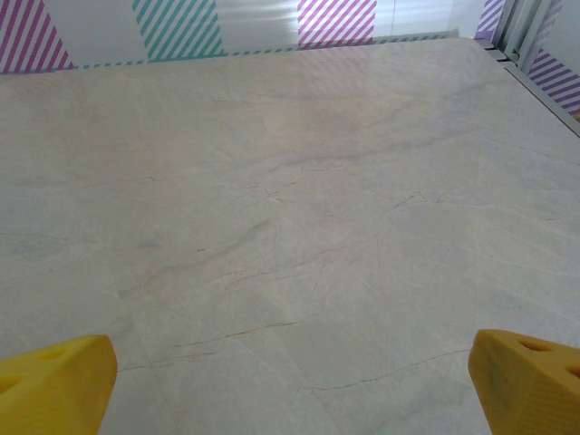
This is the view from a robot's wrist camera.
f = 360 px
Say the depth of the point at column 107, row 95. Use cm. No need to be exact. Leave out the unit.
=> 34
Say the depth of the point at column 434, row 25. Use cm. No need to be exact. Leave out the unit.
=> 42
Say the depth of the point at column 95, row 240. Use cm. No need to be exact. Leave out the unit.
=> 22
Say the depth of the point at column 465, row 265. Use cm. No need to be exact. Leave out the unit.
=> 20
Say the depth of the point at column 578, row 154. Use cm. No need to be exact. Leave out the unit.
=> 26
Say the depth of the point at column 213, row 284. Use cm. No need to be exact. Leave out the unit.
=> 20
